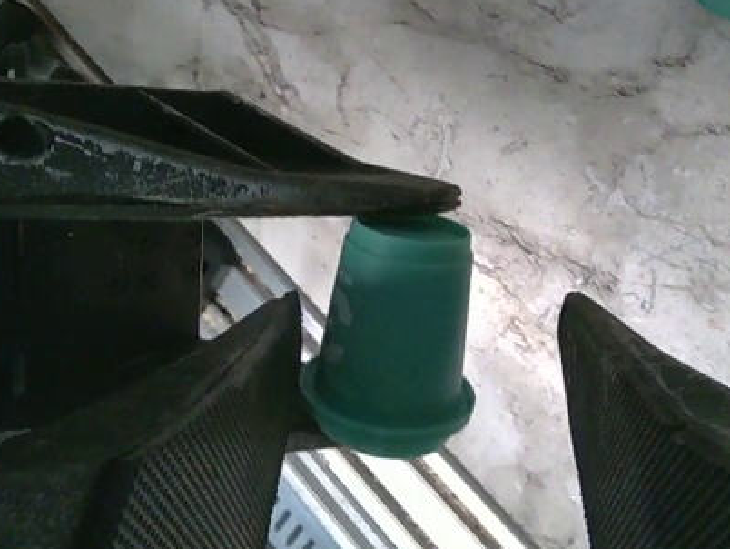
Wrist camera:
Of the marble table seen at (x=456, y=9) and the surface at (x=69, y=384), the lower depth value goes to the surface at (x=69, y=384).
